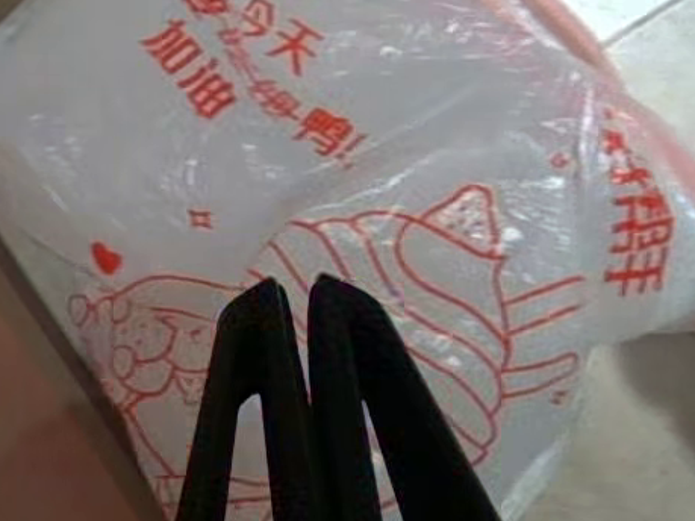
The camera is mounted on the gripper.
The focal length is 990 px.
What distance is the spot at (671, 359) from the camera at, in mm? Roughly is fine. 535
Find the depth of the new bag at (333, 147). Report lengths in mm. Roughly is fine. 410
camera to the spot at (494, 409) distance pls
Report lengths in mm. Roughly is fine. 443
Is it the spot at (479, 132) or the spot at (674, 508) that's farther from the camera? spot at (674, 508)
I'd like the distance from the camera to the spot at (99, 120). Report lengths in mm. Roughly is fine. 415
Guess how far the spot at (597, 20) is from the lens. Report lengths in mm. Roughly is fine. 511
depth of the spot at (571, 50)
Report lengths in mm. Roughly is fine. 446
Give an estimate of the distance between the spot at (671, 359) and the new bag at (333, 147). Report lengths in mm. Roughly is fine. 236
